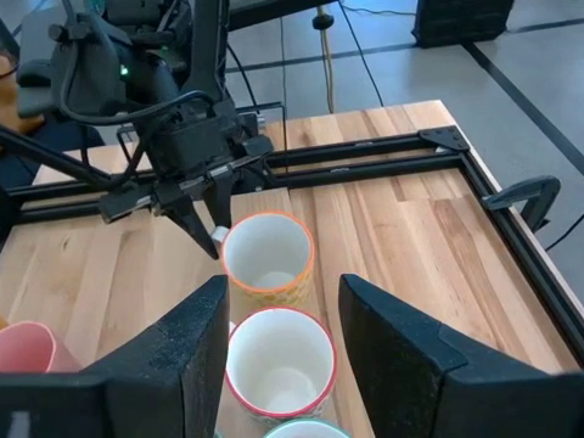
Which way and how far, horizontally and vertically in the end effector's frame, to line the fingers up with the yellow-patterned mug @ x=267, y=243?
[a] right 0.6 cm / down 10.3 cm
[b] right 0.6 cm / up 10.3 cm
a

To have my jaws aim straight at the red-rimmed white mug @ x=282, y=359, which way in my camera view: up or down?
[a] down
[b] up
a

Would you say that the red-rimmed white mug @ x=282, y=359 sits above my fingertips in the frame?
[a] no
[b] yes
a

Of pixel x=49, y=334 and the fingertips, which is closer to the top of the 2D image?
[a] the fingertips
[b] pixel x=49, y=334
a

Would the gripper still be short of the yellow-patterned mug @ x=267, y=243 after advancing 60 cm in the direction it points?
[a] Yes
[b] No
b

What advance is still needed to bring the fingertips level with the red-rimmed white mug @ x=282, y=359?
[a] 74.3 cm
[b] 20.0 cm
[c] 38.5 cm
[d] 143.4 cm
b

